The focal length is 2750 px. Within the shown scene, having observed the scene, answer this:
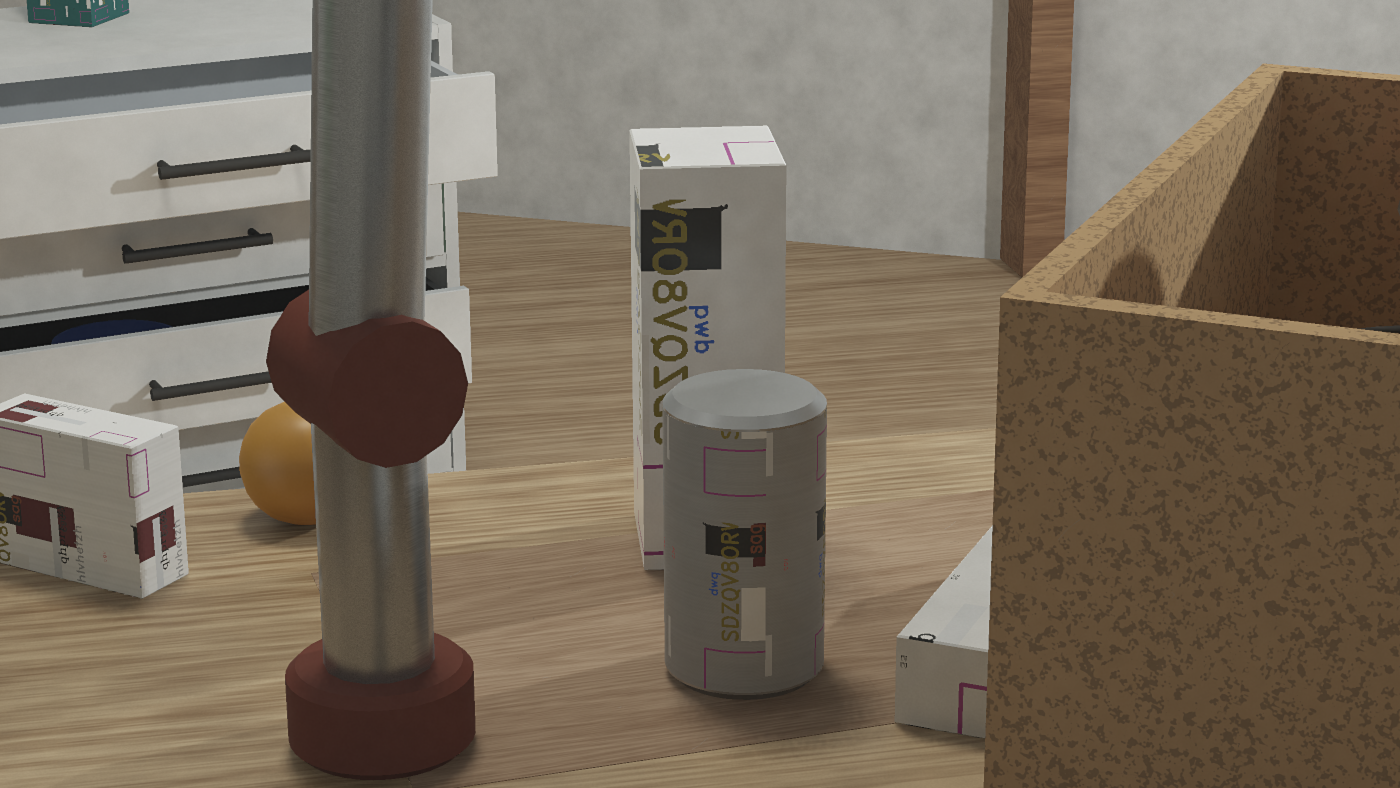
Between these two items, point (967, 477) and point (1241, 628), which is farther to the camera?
point (967, 477)

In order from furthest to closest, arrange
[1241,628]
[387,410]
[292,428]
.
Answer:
[292,428] → [387,410] → [1241,628]

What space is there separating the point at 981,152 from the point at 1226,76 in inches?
14.24

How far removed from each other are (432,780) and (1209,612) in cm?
31.8

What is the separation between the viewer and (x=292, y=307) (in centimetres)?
103.6

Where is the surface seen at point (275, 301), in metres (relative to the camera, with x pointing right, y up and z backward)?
(-0.442, 0.096, -2.868)

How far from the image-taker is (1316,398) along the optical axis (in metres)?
0.861

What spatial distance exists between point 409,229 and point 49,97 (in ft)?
5.604

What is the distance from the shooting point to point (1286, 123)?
121.4cm

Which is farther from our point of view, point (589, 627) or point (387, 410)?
point (589, 627)

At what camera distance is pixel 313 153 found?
0.998 m

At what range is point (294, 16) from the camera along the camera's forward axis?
268.4 cm

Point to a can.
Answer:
[744,532]

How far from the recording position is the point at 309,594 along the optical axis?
1.220 meters

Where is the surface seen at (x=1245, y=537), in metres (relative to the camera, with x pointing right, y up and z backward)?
(0.175, -0.046, -0.884)

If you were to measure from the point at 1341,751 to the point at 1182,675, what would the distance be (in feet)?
0.184

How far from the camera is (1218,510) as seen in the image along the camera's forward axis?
2.905 ft

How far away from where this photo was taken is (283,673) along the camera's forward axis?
1.142 m
